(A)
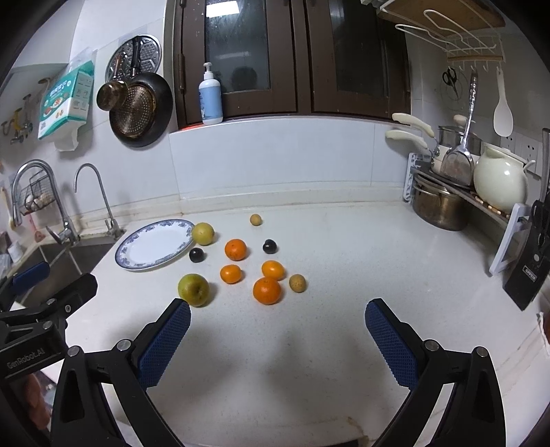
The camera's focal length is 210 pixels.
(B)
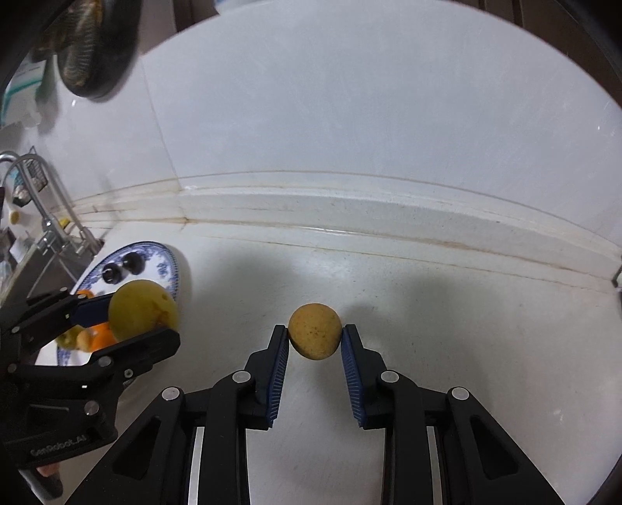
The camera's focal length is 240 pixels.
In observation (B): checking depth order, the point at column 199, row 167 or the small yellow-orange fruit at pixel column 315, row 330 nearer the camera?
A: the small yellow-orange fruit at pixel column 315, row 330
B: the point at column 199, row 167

A

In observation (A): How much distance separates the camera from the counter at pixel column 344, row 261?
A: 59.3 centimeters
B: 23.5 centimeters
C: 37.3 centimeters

C

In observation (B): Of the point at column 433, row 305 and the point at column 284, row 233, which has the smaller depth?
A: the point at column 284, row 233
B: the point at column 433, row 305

B

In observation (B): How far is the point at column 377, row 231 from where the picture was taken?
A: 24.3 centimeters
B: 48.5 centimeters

A

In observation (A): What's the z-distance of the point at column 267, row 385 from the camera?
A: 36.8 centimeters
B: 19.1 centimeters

B

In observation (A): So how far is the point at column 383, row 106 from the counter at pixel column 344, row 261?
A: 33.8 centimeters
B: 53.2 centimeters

B

